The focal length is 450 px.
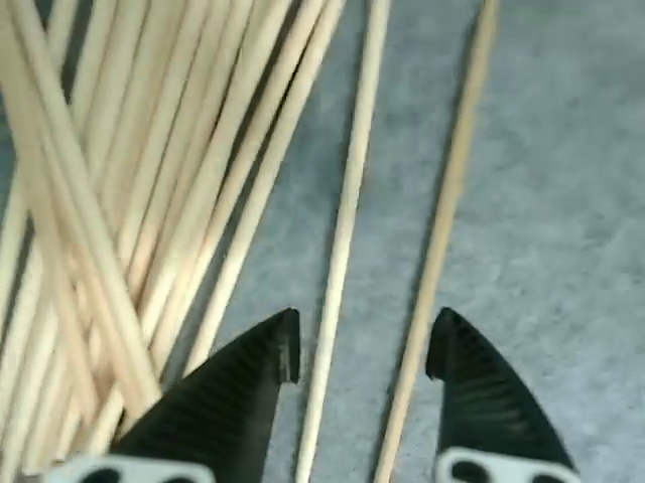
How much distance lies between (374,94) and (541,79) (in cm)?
5.9

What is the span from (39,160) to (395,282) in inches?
4.65

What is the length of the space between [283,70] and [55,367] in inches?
4.62

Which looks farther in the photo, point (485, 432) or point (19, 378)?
point (19, 378)

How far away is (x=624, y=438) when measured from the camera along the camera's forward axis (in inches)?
7.75

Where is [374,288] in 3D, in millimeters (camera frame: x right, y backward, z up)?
(14, -163, -17)

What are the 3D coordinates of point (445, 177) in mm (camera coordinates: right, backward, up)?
(38, -157, 22)

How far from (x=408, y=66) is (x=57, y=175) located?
0.112 m

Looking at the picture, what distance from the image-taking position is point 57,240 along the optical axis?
0.446 feet

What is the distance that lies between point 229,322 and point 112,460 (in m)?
0.084

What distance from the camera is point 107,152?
0.443 ft

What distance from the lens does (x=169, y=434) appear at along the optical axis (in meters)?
0.083

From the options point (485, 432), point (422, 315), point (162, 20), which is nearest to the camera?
point (485, 432)

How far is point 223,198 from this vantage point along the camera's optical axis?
142mm

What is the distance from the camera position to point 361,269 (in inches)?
6.32

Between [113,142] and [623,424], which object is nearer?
[113,142]

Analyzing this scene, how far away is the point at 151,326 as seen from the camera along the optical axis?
0.143m

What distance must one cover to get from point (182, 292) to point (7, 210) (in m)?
0.057

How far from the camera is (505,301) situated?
17.2cm

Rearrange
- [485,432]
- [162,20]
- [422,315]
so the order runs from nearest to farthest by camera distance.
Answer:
1. [485,432]
2. [162,20]
3. [422,315]

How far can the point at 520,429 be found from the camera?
83 millimetres

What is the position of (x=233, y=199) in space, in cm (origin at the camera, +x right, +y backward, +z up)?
(-3.2, -14.3, 1.3)

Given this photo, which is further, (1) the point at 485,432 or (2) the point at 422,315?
(2) the point at 422,315
